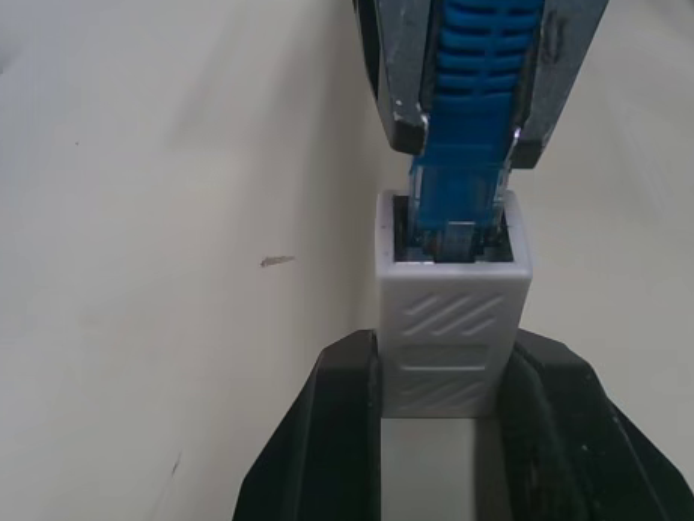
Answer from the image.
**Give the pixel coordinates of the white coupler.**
(446, 327)

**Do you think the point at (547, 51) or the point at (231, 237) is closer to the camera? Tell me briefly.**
The point at (547, 51), I think.

